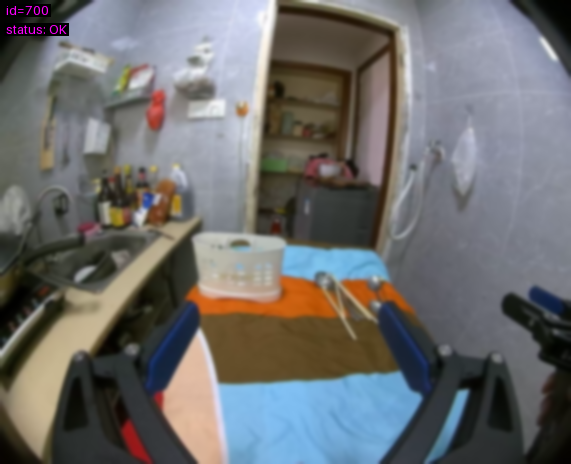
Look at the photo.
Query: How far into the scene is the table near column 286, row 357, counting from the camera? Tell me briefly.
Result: The camera is 31.6 centimetres from the table near column 286, row 357.
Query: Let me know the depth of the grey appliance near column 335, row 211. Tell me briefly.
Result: Roughly 140.5 centimetres.
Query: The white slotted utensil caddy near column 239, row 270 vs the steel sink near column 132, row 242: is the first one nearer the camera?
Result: Yes
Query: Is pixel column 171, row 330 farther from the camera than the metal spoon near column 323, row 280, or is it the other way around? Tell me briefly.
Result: The metal spoon near column 323, row 280 is the farther one.
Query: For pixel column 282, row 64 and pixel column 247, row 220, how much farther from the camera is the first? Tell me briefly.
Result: 66.4 centimetres farther.
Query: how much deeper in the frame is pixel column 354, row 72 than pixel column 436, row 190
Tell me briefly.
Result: by 88.0 centimetres
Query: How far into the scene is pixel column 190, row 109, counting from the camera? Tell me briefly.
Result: About 78.3 centimetres from the camera.
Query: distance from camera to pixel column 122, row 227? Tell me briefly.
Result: Pixel column 122, row 227 sits about 75.3 centimetres away.
